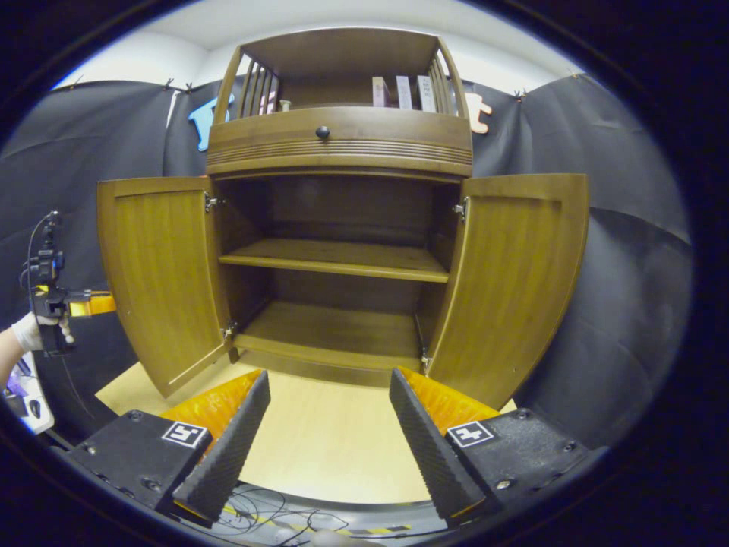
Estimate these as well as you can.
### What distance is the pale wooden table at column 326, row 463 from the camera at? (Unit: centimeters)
36.0 cm

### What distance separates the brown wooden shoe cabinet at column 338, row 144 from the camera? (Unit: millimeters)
404 mm

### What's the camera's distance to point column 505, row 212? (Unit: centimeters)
29.4 cm

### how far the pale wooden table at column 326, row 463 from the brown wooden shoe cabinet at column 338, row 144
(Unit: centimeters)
74.2 cm

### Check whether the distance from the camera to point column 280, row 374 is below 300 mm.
No

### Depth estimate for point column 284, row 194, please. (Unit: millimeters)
753 mm

